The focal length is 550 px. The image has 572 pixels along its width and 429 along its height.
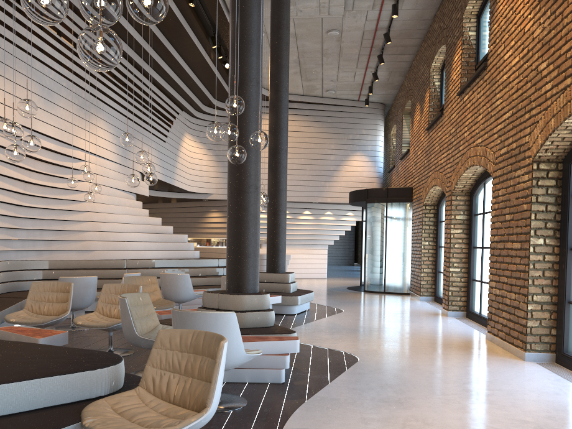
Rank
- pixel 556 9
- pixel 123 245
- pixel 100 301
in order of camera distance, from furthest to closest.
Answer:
pixel 123 245
pixel 100 301
pixel 556 9

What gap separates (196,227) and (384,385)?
15.4 meters

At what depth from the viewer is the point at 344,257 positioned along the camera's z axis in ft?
116

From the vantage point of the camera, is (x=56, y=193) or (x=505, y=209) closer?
(x=505, y=209)

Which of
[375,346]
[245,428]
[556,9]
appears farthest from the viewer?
[375,346]

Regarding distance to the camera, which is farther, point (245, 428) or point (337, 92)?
point (337, 92)

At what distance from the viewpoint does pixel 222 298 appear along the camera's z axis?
5852 mm

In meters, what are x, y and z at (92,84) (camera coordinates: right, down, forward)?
(-3.59, -2.39, 10.35)

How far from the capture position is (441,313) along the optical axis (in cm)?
1029

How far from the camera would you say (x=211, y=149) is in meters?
18.2

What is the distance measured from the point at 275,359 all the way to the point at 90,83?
7.42m

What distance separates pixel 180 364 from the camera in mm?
2999

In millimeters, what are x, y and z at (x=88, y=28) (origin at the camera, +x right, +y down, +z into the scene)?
(-736, -690, 2100)

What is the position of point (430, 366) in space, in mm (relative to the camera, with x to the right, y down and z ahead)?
(1516, 1591, 5658)

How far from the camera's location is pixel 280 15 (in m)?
10.6

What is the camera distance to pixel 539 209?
6.12 meters

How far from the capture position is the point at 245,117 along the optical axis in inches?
239

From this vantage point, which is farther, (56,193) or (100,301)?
(56,193)

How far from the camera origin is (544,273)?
239 inches

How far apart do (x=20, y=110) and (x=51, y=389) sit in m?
2.97

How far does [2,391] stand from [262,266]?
51.7ft

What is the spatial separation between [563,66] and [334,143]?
1350 cm

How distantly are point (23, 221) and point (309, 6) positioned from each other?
22.5 ft
